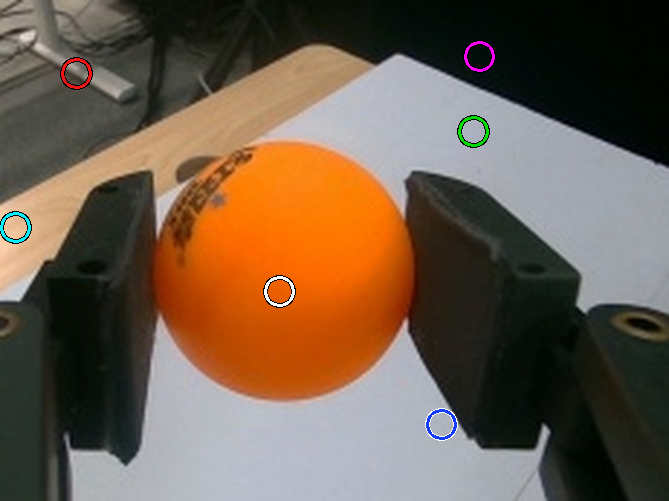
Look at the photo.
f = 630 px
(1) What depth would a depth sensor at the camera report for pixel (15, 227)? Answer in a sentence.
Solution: Pixel (15, 227) appears at a camera distance of 44.3cm.
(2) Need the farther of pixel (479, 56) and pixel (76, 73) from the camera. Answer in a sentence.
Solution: Comparing pixel (76, 73) and pixel (479, 56), the more distant object is pixel (76, 73).
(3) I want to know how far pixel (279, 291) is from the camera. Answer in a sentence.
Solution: The estimated depth of pixel (279, 291) from the camera is 9.8cm.
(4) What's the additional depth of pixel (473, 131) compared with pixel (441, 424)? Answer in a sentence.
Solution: The distance from the camera to pixel (473, 131) exceeds that to pixel (441, 424) by 21.8cm.
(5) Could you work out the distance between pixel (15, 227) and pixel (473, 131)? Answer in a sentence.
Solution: The 3D distance between pixel (15, 227) and pixel (473, 131) comes to 38.5cm.
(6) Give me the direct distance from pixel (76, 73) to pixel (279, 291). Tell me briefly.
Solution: Straight-line distance, pixel (76, 73) to pixel (279, 291): 198.4cm.
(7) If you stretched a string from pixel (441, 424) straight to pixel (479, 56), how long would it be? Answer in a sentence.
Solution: From pixel (441, 424) to pixel (479, 56) it is 123.9cm.
